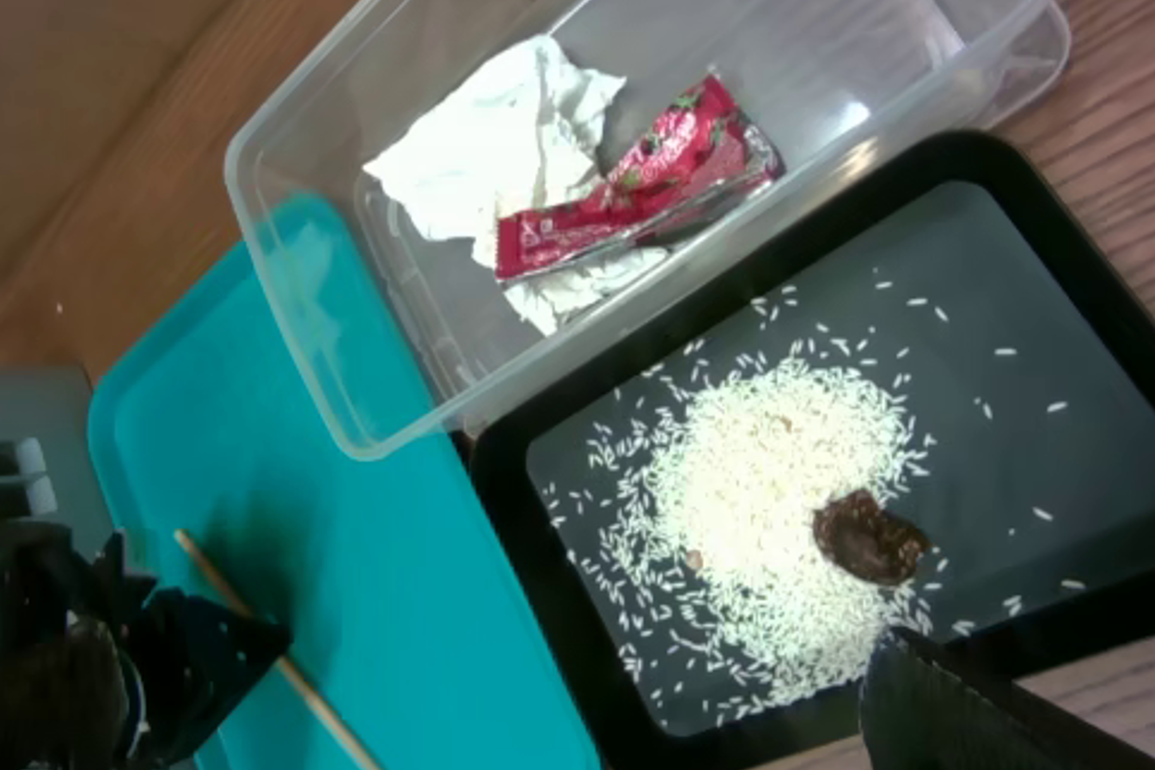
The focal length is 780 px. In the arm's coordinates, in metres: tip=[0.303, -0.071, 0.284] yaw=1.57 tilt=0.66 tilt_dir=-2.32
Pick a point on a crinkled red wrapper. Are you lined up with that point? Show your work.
Crinkled red wrapper: at (704, 154)
Spot straight below the gripper: (811, 464)
Error right in the picture ≈ -0.044 m
Error up in the picture ≈ 0.139 m
Picture right, in the arm's axes = (cos(yaw), sin(yaw)) = (cos(1.57), sin(1.57)) = (0.001, 1.000)
Picture up, in the arm's axes = (-sin(yaw), cos(yaw)) = (-1.000, 0.001)
Move = error right × picture right + error up × picture up = -0.044 × (0.001, 1.000) + 0.139 × (-1.000, 0.001) = (-0.139, -0.044) m
Goal = tip + move = (0.303, -0.071) + (-0.139, -0.044) = (0.164, -0.115) m
Length of the move = √((-0.139)² + (-0.044)²) = 0.146 m
Lined up (within 0.02 m)? 0.146 ≥ 0.02, so no
